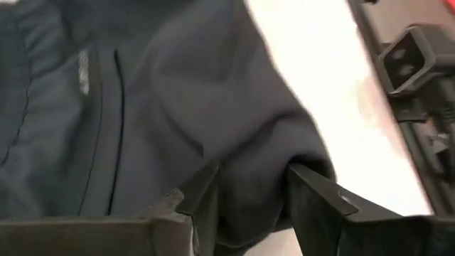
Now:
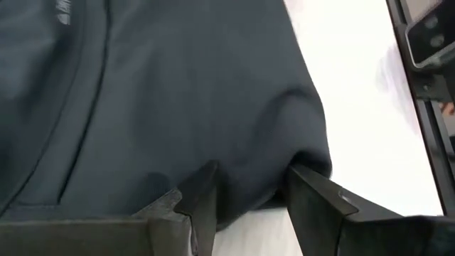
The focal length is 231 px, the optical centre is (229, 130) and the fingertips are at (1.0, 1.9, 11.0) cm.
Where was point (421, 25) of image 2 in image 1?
[390, 56]
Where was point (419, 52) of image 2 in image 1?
[394, 79]
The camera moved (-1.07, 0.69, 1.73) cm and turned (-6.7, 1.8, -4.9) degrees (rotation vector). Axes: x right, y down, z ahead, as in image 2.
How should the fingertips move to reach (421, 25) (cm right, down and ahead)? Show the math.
In image 1: (390, 56)
Lens distortion: small
Corrected for the turn = (390, 56) rotated by (6.7, -1.8, 4.9) degrees = (393, 41)
Parallax in x = 393 - 421 = -28 px
Pixels from centre = 393 - 229 = 164 px
Depth = (focal length × move right - pixels from centre × move ahead) / parallax = (231 × (-1.07) - 164 × 1.73) / (-28) = (-247.17 - 283.72) / (-28) = -530.89 / (-28) = 19.0 cm
Right of the camera ≈ 16.0 cm
Down from the camera ≈ -8.8 cm
Offset = (right, down, depth) - fingertips = (16.0, -8.8, 19.0) - (1.0, 1.9, 11.0) = (15.0, -10.7, 8.0) cm
Between the fingers? no
